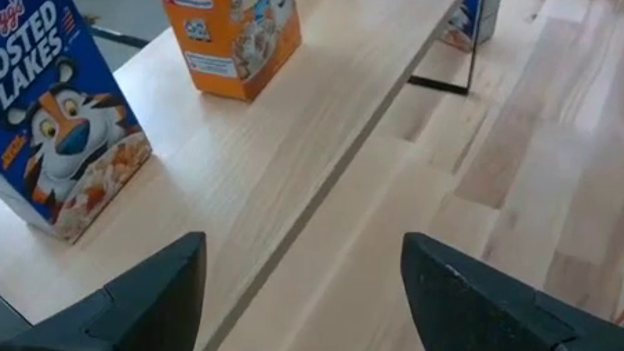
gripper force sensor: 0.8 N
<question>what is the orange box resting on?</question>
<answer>it's sitting on a light wooden board or shelf.</answer>
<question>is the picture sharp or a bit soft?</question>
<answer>a bit soft and slightly blurry</answer>
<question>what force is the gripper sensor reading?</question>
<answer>0.8 N</answer>
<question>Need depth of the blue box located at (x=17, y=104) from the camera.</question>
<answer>0.173 m.</answer>
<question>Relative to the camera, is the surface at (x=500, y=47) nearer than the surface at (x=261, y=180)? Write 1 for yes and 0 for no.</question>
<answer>0</answer>
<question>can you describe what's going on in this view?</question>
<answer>a gripper with two dark fingers is pointed at a light wooden shelf with cereal boxes on it. a blue frosted flakes box with a cartoon tiger is on the left and an orange box is further back. to the right there's a wood-plank surface, with part of another box near the top.</answer>
